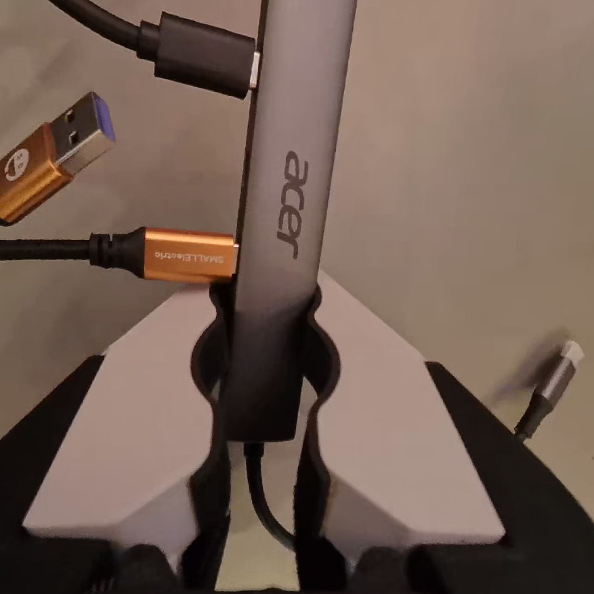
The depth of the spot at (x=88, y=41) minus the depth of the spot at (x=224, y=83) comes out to 6.6 centimetres.
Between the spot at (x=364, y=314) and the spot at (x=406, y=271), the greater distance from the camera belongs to the spot at (x=406, y=271).
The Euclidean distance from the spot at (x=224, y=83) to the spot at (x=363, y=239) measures 9.9 centimetres.
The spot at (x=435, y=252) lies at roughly 19.4 centimetres from the camera.
